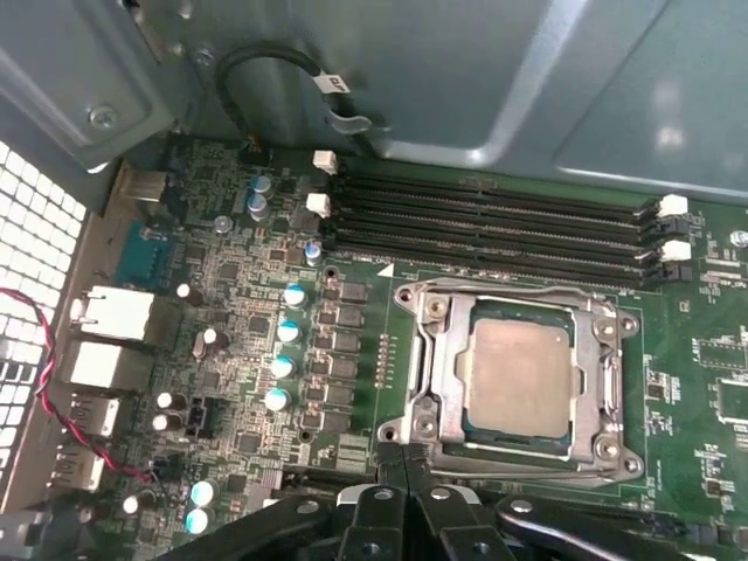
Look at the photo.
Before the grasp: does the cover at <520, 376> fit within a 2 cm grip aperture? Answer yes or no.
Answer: no
